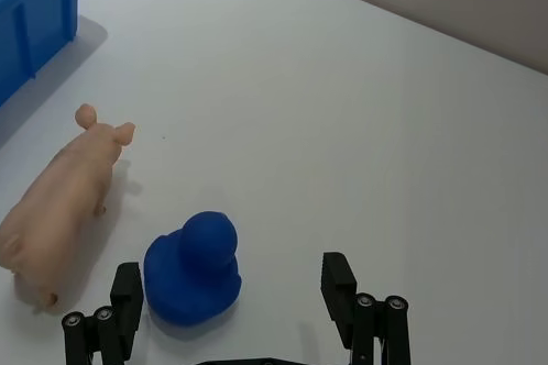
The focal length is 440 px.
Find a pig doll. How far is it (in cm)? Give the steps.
Pixel: (62, 205)
Endpoints: (30, 186), (93, 219)
Span in pixels = sqrt((93 - 30)**2 + (219 - 186)**2) = 71 px
Physical span ~ 3.0 cm
Distance = focal length * physical span / span in pixels = 440 * 3.0 / 71 = 18.6 cm
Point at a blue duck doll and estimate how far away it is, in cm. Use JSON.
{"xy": [192, 266], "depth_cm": 18.5}
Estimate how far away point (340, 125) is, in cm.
32.5
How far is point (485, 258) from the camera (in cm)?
27.6
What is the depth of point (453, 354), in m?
0.228
